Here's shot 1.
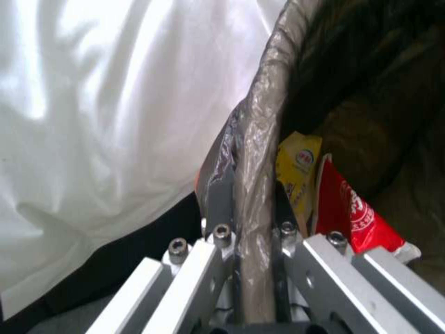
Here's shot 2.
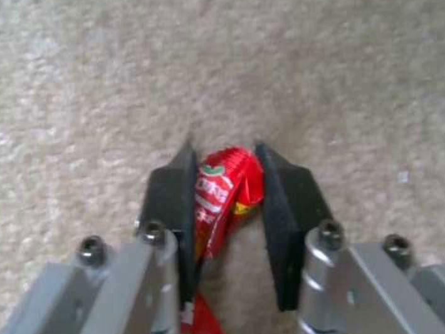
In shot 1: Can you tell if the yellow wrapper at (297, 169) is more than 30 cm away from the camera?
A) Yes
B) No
B
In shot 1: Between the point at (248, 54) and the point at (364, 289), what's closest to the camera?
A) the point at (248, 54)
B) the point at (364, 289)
B
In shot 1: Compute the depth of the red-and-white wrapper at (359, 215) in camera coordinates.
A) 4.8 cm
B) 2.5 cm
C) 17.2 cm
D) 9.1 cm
C
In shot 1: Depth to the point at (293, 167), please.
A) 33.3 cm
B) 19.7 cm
B
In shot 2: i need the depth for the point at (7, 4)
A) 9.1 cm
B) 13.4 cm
B
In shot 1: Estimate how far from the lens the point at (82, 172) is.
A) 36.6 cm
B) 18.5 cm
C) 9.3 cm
B
